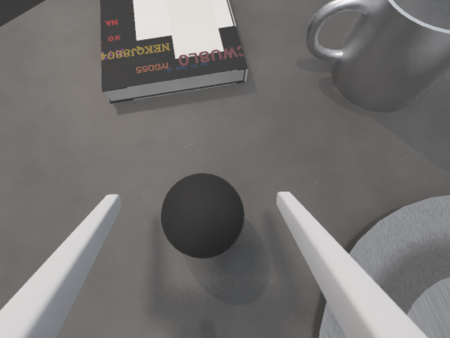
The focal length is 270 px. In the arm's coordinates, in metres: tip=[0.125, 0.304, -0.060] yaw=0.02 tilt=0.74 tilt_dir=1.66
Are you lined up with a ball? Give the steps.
Ball: pixel (202, 215)
Going straight down, the gripper lands at: (202, 208)
Error right in the picture ≈ 0.000 m
Error up in the picture ≈ -0.004 m
Picture right, in the arm's axes = (cos(yaw), sin(yaw)) = (cos(0.02), sin(0.02)) = (1.000, 0.020)
Picture up, in the arm's axes = (-sin(yaw), cos(yaw)) = (-0.020, 1.000)
Move = error right × picture right + error up × picture up = 0.000 × (1.000, 0.020) + (-0.004) × (-0.020, 1.000) = (0.000, -0.004) m
Goal = tip + move = (0.125, 0.304) + (0.000, -0.004) = (0.125, 0.300) m
Length of the move = √(0.000² + (-0.004)²) = 0.004 m
Lined up (within 0.02 m)? 0.004 < 0.02, so yes
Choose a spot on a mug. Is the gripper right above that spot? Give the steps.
Mug: pixel (394, 40)
Going straight down, the gripper lands at: (202, 208)
Error right in the picture ≈ 0.134 m
Error up in the picture ≈ 0.107 m
Picture right, in the arm's axes = (cos(yaw), sin(yaw)) = (cos(0.02), sin(0.02)) = (1.000, 0.020)
Picture up, in the arm's axes = (-sin(yaw), cos(yaw)) = (-0.020, 1.000)
Move = error right × picture right + error up × picture up = 0.134 × (1.000, 0.020) + 0.107 × (-0.020, 1.000) = (0.132, 0.110) m
Goal = tip + move = (0.125, 0.304) + (0.132, 0.110) = (0.257, 0.414) m
Length of the move = √(0.132² + 0.110²) = 0.172 m
Lined up (within 0.02 m)? 0.172 ≥ 0.02, so no
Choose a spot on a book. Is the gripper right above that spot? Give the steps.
Book: pixel (166, 34)
Going straight down, the gripper lands at: (202, 208)
Error right in the picture ≈ -0.033 m
Error up in the picture ≈ 0.178 m
Picture right, in the arm's axes = (cos(yaw), sin(yaw)) = (cos(0.02), sin(0.02)) = (1.000, 0.020)
Picture up, in the arm's axes = (-sin(yaw), cos(yaw)) = (-0.020, 1.000)
Move = error right × picture right + error up × picture up = -0.033 × (1.000, 0.020) + 0.178 × (-0.020, 1.000) = (-0.037, 0.177) m
Goal = tip + move = (0.125, 0.304) + (-0.037, 0.177) = (0.088, 0.481) m
Length of the move = √((-0.037)² + 0.177²) = 0.181 m
Lined up (within 0.02 m)? 0.181 ≥ 0.02, so no
